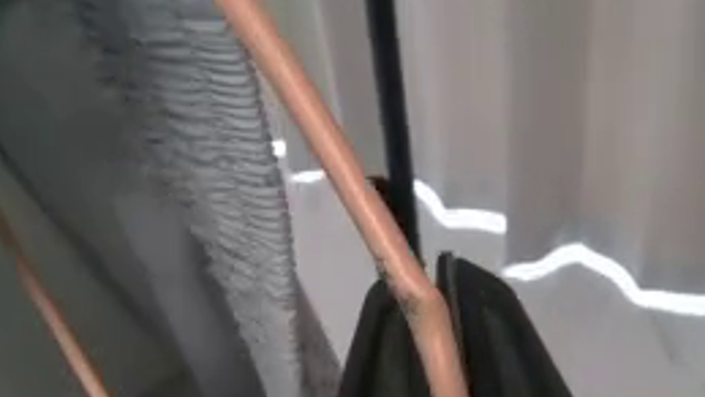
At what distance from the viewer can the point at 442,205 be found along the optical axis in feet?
5.910

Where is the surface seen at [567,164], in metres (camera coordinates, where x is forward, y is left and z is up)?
(1.540, -0.373, 0.056)

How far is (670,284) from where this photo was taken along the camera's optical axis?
59.98 inches

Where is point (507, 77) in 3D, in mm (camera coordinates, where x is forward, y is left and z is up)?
(1453, -251, 192)

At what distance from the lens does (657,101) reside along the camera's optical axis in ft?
4.381

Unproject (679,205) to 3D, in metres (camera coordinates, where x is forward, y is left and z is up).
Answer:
(1.416, -0.525, -0.012)

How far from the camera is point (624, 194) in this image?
1.484 meters

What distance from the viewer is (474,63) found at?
1.515 metres

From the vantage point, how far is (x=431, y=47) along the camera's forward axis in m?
1.560

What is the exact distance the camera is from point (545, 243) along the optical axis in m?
1.652

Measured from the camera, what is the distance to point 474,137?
162.5 centimetres

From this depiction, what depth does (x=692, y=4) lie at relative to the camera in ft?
3.962
